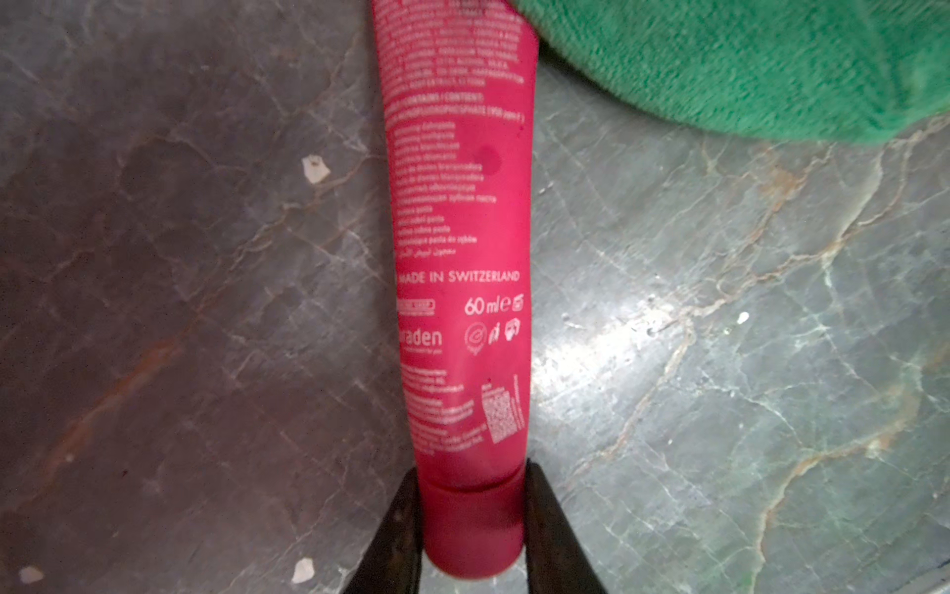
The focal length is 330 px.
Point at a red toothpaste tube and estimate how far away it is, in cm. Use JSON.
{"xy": [458, 258], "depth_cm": 7.4}
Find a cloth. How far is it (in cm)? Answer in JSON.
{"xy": [745, 61], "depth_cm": 8.6}
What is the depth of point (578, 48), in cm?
8.7
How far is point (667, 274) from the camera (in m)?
0.103
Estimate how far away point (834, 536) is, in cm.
11.8
